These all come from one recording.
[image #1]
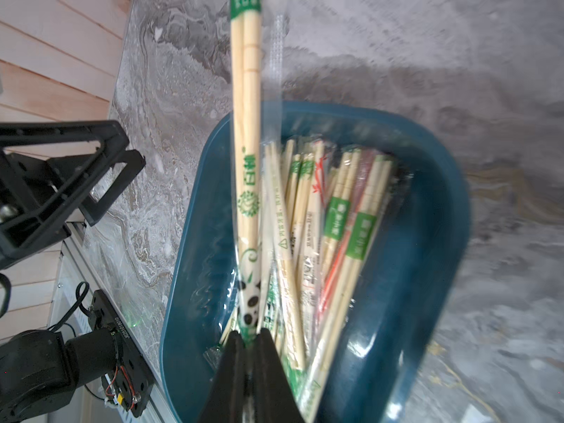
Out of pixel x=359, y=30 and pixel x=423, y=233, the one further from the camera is pixel x=359, y=30.
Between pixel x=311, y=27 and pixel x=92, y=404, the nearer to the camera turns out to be pixel x=311, y=27.
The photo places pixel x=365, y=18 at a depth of 19cm.
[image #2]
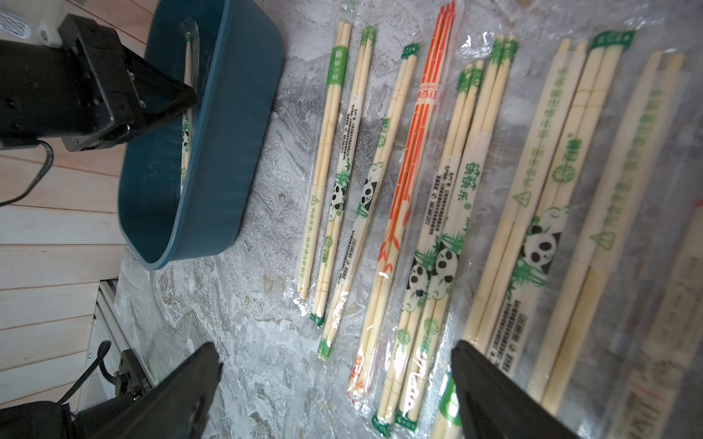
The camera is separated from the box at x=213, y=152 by 19cm.
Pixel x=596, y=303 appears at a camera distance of 10cm.
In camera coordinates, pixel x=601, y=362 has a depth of 10cm.
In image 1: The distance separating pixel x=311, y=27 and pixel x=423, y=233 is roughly 18cm.
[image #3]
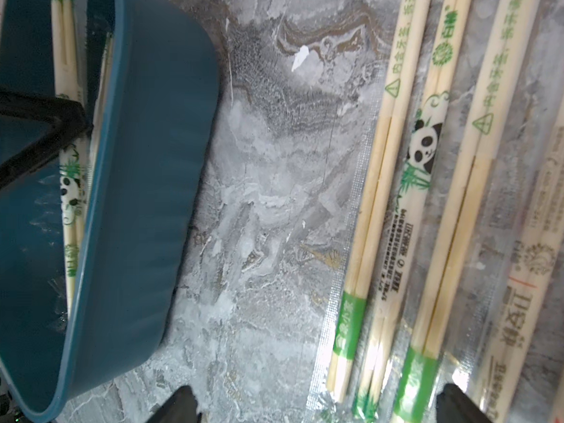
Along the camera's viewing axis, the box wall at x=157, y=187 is 18cm out.
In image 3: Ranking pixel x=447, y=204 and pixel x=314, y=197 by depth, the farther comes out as pixel x=314, y=197.
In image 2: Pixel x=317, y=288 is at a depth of 18cm.
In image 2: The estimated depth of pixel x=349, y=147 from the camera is 18cm.
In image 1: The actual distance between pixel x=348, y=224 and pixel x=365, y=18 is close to 15cm.
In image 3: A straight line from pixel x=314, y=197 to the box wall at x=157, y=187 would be 8cm long.
